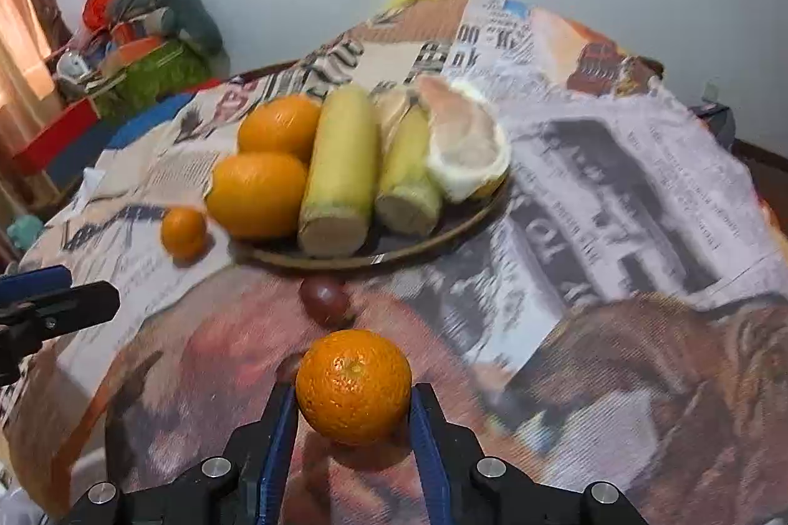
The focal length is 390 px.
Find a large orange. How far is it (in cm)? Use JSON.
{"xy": [355, 379], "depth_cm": 10.8}
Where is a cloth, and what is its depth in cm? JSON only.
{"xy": [632, 331], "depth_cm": 13.7}
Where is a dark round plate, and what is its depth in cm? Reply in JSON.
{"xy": [459, 219], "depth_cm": 19.0}
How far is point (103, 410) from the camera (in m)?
0.16
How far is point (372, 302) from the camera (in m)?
0.18
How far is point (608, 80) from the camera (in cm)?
31.4
